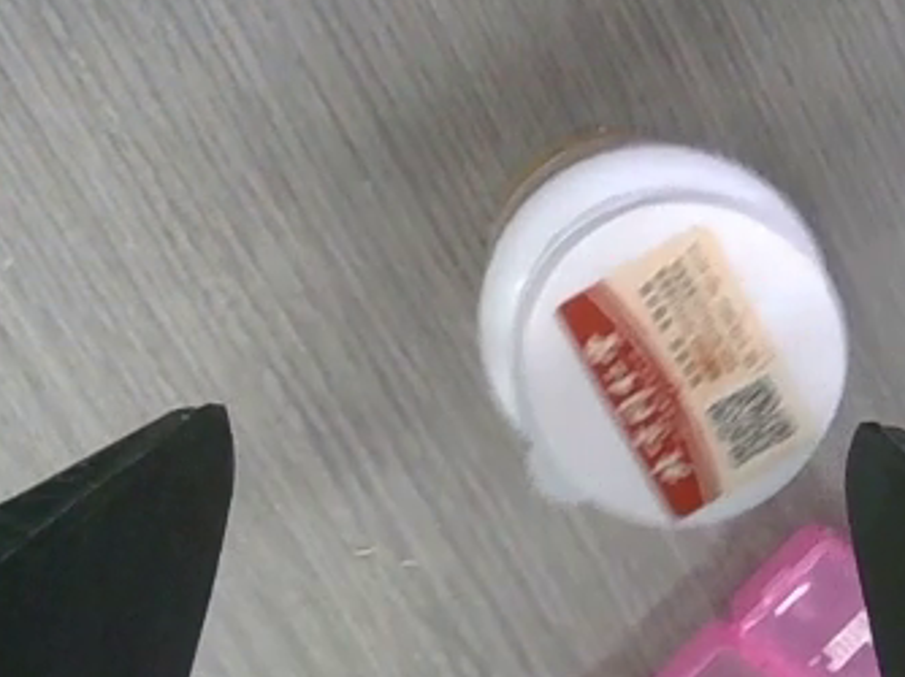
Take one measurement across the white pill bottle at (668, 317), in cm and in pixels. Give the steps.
Physical size ≈ 4.9 cm
Endpoints: (614, 514), (713, 156)
Apparent size = sqrt((713 - 614)^2 + (514 - 156)^2) = 371 px
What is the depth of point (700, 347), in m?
0.138
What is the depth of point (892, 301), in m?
0.247
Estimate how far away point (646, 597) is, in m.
0.257
